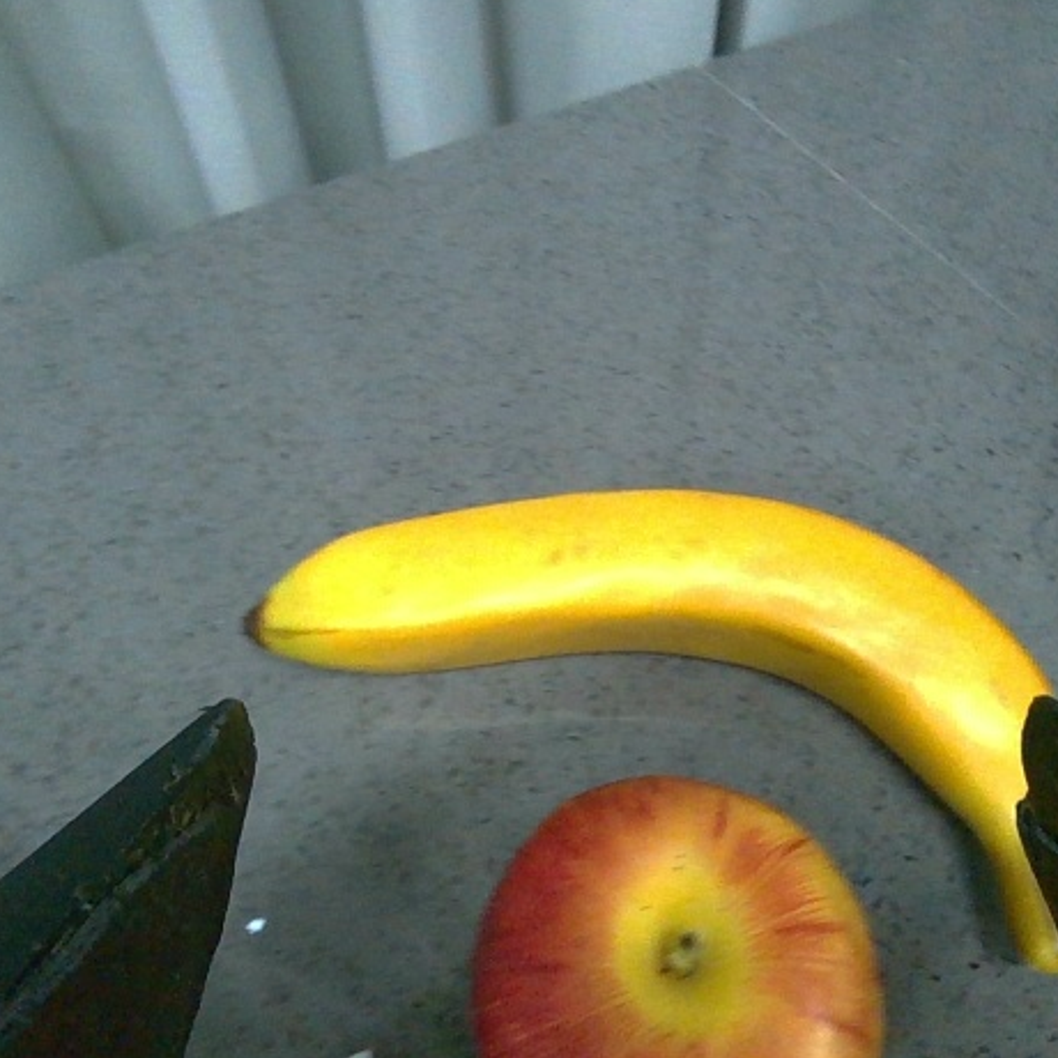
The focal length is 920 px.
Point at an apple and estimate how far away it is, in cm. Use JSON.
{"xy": [668, 923], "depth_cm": 13.6}
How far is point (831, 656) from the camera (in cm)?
20.0
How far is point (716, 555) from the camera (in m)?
0.204
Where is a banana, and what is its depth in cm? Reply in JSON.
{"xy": [785, 589], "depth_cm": 20.2}
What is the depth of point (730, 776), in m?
0.211
